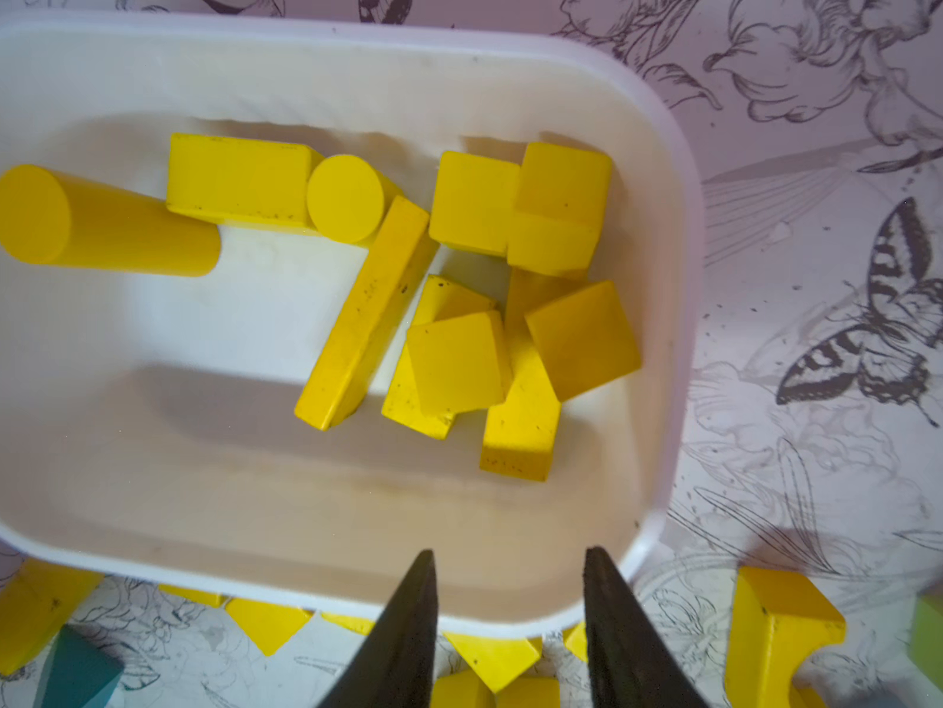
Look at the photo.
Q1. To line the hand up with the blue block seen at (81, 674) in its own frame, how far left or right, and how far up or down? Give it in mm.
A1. The alignment correction needed for the blue block seen at (81, 674) in the gripper frame is 221 millimeters to the left and 144 millimeters down.

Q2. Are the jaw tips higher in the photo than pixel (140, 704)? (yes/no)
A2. Yes.

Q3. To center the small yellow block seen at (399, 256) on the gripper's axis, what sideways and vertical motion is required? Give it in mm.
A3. The in-plane displacement from the gripper axis to the small yellow block seen at (399, 256) amounts to 43 millimeters to the left and 49 millimeters up.

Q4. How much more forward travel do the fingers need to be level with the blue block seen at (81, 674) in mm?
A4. Still 48 millimeters.

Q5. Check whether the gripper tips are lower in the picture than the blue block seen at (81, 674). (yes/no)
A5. No.

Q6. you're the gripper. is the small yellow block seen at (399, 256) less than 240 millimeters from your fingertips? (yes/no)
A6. yes

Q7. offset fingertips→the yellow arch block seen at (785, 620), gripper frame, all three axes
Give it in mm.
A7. It needs 106 millimeters to the right, 69 millimeters down and 32 millimeters forward.

